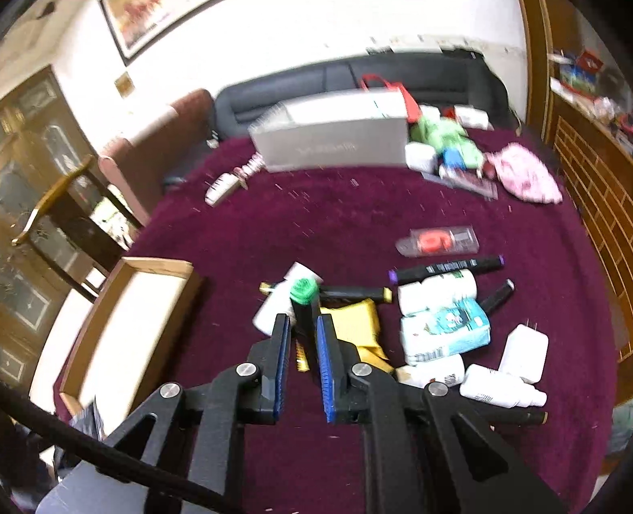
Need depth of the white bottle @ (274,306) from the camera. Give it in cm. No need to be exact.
approx. 24 cm
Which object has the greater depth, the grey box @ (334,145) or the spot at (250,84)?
the spot at (250,84)
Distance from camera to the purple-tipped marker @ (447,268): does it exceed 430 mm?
no
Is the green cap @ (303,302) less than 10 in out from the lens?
yes
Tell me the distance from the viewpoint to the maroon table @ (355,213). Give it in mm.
approx. 347 mm
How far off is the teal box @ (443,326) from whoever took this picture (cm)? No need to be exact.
approx. 19 cm
